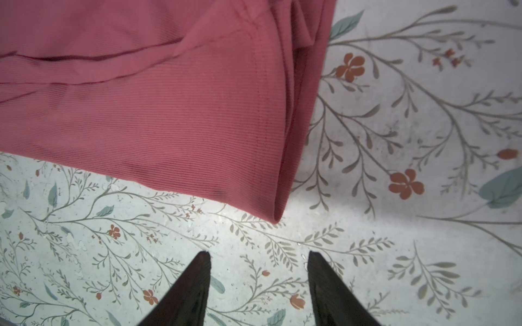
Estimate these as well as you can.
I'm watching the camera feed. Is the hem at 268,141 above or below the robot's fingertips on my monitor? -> Above.
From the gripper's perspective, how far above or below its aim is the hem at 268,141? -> 43 mm up.
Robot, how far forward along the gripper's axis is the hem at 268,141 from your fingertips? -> 49 mm.
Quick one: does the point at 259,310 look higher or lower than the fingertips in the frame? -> Lower.
